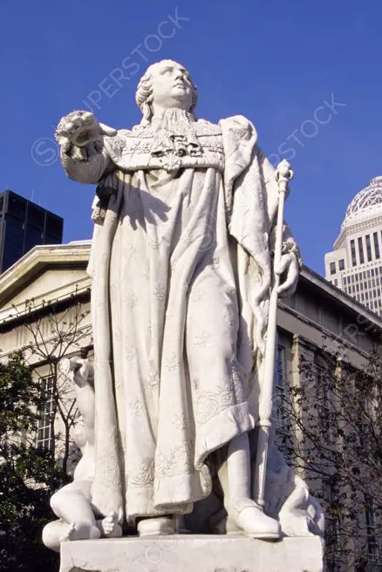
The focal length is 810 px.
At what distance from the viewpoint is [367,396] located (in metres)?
20.3

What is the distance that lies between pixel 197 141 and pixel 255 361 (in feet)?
5.75

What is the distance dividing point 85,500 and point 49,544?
342 millimetres

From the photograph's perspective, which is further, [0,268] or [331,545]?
[0,268]

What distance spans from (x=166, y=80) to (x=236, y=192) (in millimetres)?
1110

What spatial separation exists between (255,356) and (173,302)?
0.67m

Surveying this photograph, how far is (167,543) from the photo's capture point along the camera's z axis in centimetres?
464

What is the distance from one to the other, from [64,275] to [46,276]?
4.70 ft

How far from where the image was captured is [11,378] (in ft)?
81.5

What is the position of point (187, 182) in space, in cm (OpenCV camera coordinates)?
(-2, -76, 600)

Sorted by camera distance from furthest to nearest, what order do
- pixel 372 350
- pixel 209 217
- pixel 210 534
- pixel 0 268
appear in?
pixel 0 268, pixel 372 350, pixel 209 217, pixel 210 534

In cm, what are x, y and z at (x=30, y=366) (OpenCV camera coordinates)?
(-522, 263, 2624)

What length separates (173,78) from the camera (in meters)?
6.45

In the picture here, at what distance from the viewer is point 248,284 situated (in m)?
5.83

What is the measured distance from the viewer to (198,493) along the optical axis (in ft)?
16.5

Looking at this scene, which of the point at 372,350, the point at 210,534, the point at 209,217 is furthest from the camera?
the point at 372,350

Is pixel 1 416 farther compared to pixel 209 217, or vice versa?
pixel 1 416

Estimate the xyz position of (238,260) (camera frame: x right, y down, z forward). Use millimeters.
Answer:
(348, -187, 5940)

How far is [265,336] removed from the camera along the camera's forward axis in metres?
5.57

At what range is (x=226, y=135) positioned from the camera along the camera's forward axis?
20.5ft

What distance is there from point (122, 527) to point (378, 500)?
14350mm

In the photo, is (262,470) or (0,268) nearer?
(262,470)

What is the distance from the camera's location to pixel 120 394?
18.2 ft
